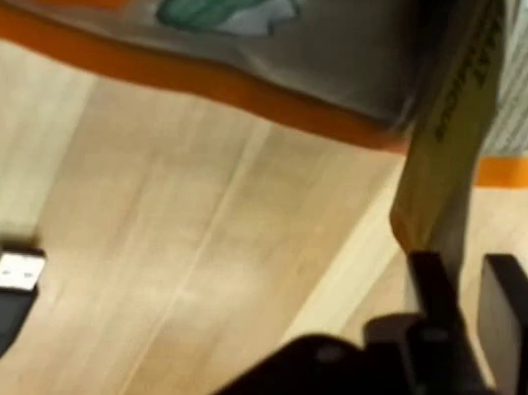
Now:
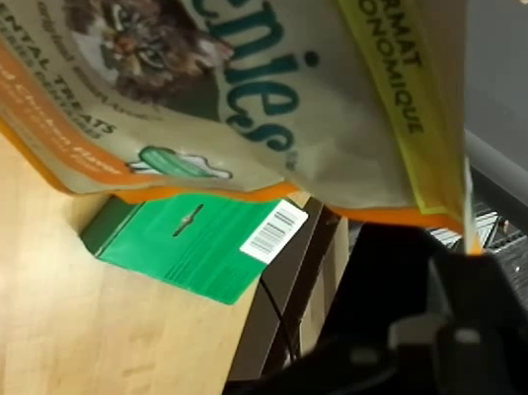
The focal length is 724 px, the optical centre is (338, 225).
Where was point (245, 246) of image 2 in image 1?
out of view
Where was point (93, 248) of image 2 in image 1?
out of view
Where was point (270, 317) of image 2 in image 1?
out of view
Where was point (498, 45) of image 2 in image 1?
out of view
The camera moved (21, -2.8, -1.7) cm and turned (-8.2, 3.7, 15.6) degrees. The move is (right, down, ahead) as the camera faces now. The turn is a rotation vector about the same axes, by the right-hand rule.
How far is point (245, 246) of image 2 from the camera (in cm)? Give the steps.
In image 1: out of view, so can't triangulate
Depth by eye ≈ 45.8 cm
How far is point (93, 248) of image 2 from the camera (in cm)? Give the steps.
In image 1: out of view, so can't triangulate
Depth by eye ≈ 38.5 cm
